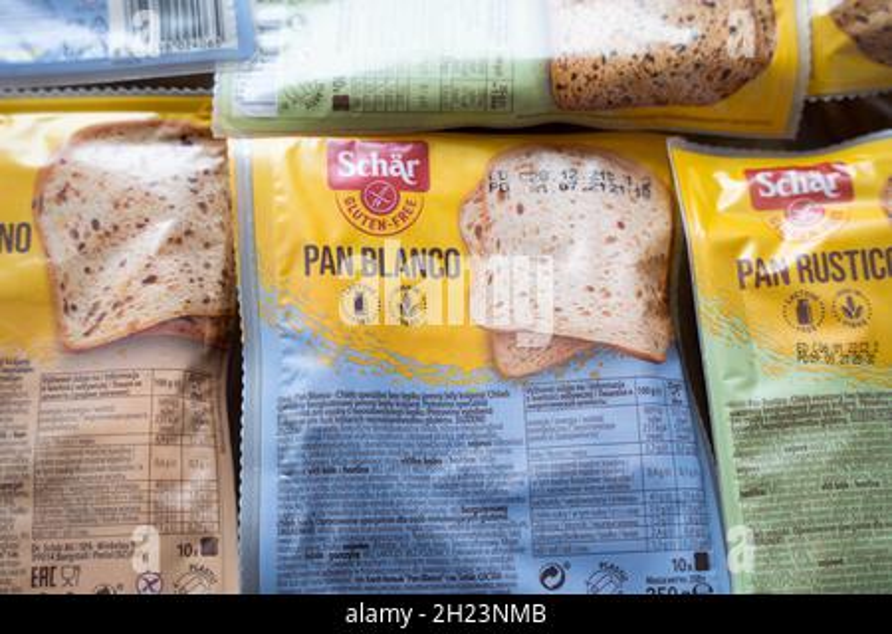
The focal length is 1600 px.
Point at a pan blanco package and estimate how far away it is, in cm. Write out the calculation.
Pixel: (462, 373)
Opposite edges: (272, 139), (649, 591)
Size in pixels = sqrt((649 - 272)^2 + (591 - 139)^2) = 589 px
Actual size: about 21.0 cm
Distance from the camera = focal length * actual size / size in pixels = 1600 * 21.0 / 589 = 57.0 cm
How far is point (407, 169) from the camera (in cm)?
58.5
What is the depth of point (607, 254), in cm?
58.0
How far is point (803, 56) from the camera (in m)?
0.59
